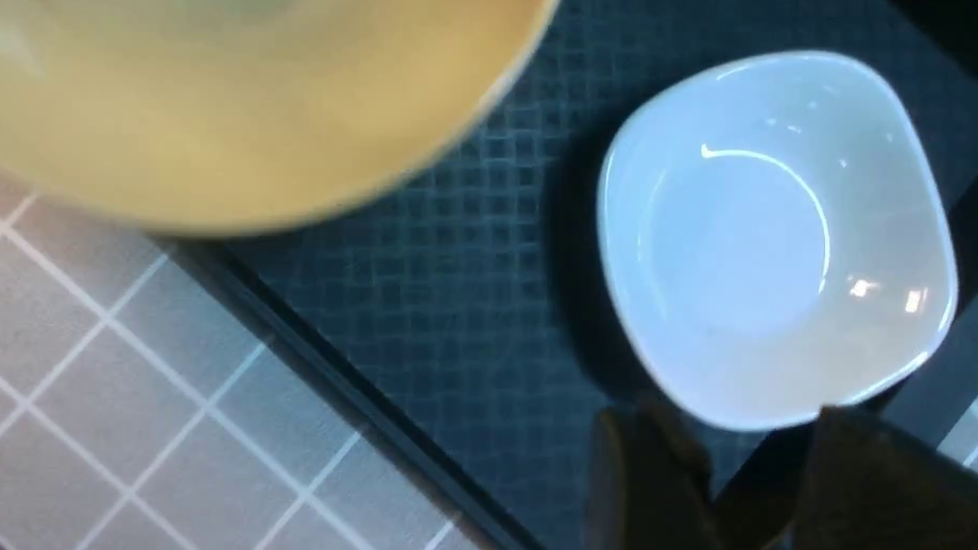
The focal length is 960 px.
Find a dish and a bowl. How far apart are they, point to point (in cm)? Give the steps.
Dish: at (775, 243), depth ≈ 37.3 cm
Bowl: at (189, 18), depth ≈ 34.0 cm
Gap across the image ≈ 23.4 cm
Depth gap = 37.3 - 34.0 = 3.3 cm
Straight-line distance = √(gap across the image² + depth gap²) = √(23.4² + 3.3²) = 23.6 cm
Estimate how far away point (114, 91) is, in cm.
31.5
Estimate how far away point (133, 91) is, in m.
0.318
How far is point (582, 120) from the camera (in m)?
0.370
